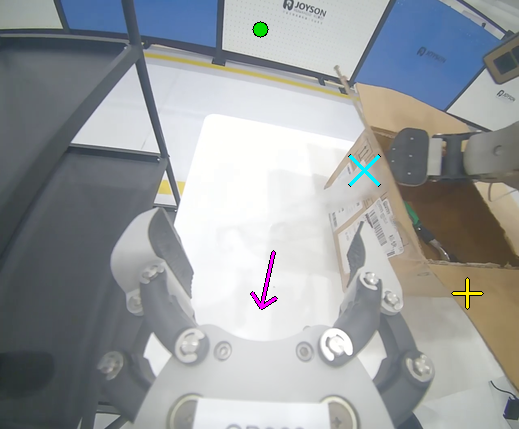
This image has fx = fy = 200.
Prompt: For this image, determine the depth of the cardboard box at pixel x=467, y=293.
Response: The cardboard box at pixel x=467, y=293 sits about 17.1 cm away.

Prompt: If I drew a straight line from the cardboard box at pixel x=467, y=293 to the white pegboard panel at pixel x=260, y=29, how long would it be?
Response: They're about 247.1 cm apart.

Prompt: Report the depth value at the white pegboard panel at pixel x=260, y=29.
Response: That's 177.9 cm.

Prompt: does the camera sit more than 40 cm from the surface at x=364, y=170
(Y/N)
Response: N

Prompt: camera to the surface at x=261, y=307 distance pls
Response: Somewhere near 29.0 cm.

